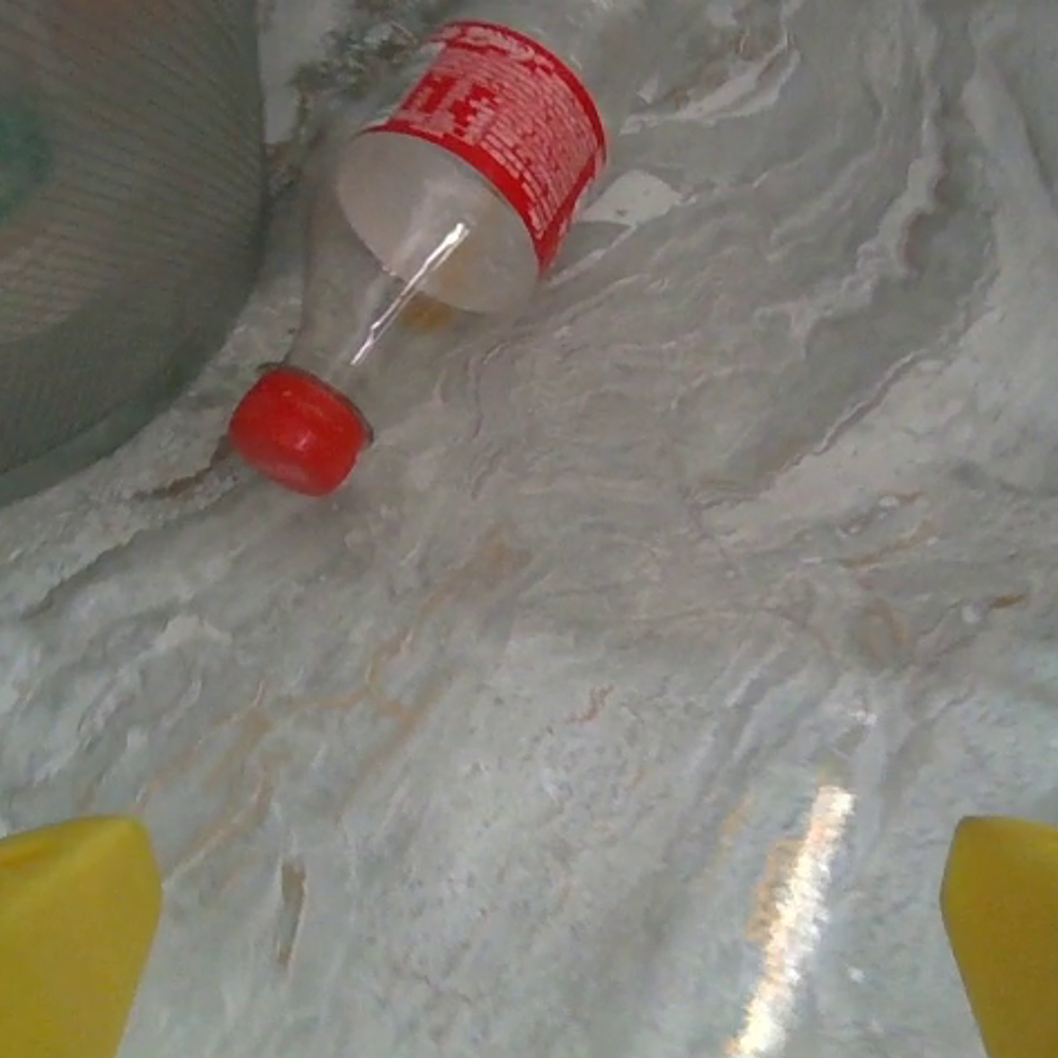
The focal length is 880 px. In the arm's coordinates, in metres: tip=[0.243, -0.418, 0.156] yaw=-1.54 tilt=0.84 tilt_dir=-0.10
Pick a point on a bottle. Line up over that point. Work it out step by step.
Bottle: pixel (448, 202)
Where the gripper would land: (470, 881)
Gap right in the picture: about -0.014 m
Gap up in the picture: about 0.156 m
Picture right, in the arm's axes = (cos(yaw), sin(yaw)) = (cos(-1.54), sin(-1.54)) = (0.031, -1.000)
Picture up, in the arm's axes = (-sin(yaw), cos(yaw)) = (1.000, 0.031)
Move = gap right * picture right + gap up * picture up = -0.014 * (0.031, -1.000) + 0.156 * (1.000, 0.031) = (0.156, 0.019) m
New position = tip + move = (0.243, -0.418) + (0.156, 0.019) = (0.399, -0.399) m
Distance to move = sqrt(0.156^2 + 0.019^2) = 0.157 m
Lined up before the move (within 0.02 m)? 0.157 >= 0.02, so no
